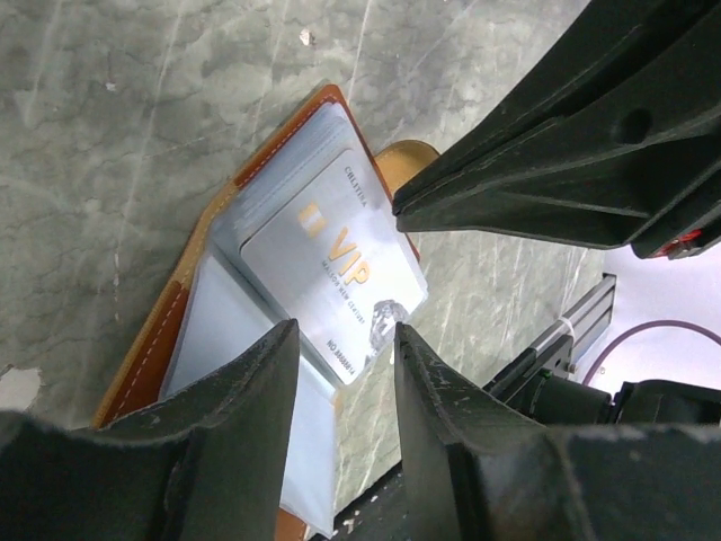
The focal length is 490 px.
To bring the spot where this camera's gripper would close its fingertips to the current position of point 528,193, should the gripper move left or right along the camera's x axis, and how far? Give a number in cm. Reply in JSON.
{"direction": "right", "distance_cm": 5.7}

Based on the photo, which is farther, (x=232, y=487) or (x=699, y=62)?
(x=699, y=62)

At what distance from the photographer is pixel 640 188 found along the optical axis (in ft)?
0.487

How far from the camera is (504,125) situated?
0.141 m

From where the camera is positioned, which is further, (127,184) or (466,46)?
(466,46)

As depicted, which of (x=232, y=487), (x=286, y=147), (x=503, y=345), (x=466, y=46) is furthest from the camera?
(x=503, y=345)

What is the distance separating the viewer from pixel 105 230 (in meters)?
0.137

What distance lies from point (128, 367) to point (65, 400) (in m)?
0.018

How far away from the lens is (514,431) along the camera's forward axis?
6.8 cm

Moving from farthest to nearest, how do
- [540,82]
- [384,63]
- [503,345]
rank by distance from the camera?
[503,345] > [384,63] > [540,82]

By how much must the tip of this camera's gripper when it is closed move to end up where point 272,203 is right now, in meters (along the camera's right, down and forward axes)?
(-0.024, -0.040, 0.009)

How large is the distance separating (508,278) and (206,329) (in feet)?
0.887

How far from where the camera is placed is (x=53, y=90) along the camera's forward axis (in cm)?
12.1

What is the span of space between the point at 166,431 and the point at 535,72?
129 millimetres

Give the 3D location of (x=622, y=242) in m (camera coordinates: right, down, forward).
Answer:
(0.090, -0.009, 0.165)

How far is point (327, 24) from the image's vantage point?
0.184 meters

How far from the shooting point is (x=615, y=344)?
0.655 metres

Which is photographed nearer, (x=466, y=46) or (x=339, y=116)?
(x=339, y=116)

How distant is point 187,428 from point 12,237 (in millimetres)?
85

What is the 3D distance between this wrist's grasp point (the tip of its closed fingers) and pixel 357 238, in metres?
0.047

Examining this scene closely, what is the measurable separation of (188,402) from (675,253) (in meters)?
0.156

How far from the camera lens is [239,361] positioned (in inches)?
4.23

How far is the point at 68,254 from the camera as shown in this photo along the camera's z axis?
0.130 metres

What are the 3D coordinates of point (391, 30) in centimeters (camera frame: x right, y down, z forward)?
(1.4, -10.4, 21.2)

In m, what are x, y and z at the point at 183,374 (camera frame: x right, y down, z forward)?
(-0.049, 0.029, 0.135)

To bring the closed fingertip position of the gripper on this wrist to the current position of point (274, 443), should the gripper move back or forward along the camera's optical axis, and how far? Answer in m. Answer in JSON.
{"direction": "back", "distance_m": 0.042}

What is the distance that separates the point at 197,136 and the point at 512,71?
0.227 meters
